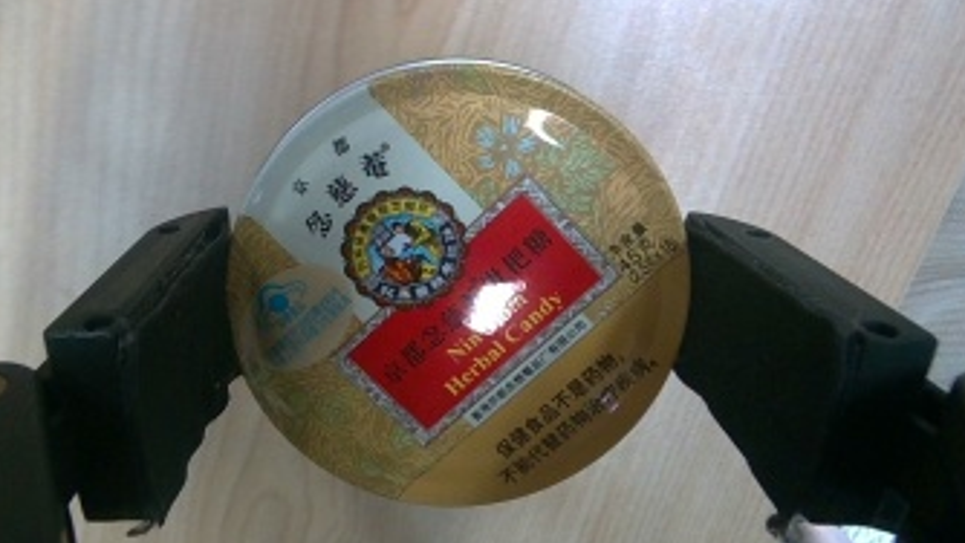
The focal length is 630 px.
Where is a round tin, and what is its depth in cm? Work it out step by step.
Pixel: (460, 264)
Edge pixels: (229, 283), (686, 283)
Size in pixels = 686 - 229 = 457 px
Actual size ≈ 6.6 cm
Distance = focal length × actual size / size in pixels = 630 × 6.6 / 457 = 9.1 cm
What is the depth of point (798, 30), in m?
0.130
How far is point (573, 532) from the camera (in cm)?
15.6
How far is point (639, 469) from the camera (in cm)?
15.2
